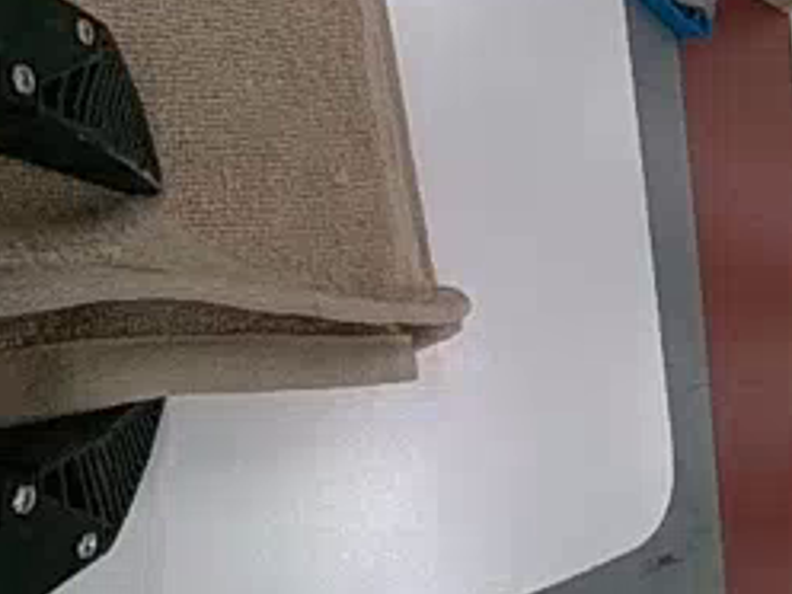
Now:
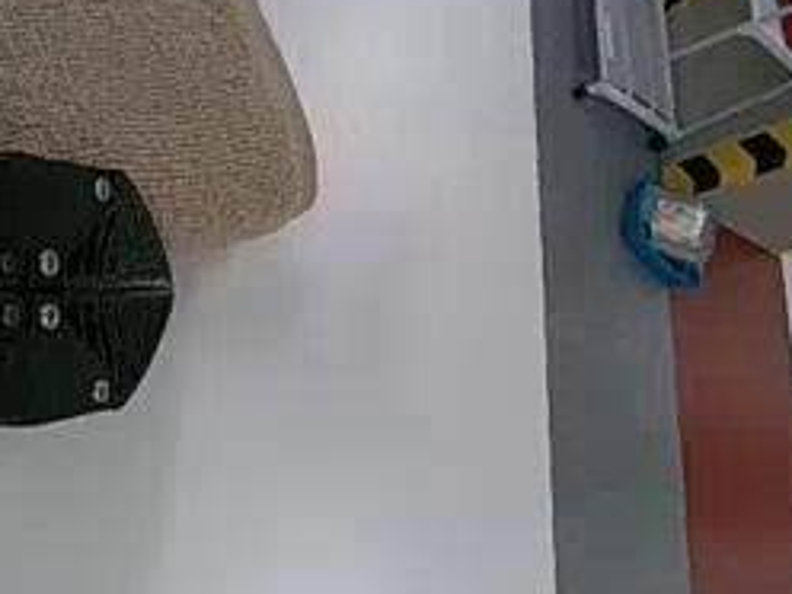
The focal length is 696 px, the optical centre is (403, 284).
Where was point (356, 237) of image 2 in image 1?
out of view
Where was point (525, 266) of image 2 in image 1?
out of view
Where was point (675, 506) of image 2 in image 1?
[687, 245]
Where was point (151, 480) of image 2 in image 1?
out of view
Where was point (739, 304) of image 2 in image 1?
[747, 61]
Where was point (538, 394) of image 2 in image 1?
out of view
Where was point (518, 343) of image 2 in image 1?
out of view
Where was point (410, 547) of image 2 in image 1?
out of view
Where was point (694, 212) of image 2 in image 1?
out of view
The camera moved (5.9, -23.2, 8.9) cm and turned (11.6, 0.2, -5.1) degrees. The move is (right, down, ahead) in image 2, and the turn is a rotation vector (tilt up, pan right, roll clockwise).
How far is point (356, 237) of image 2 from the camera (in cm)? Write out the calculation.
Same point in image 1: out of view, so can't triangulate
Estimated depth: about 28.7 cm
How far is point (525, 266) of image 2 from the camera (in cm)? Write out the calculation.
Same point in image 1: out of view, so can't triangulate
Estimated depth: about 35.4 cm
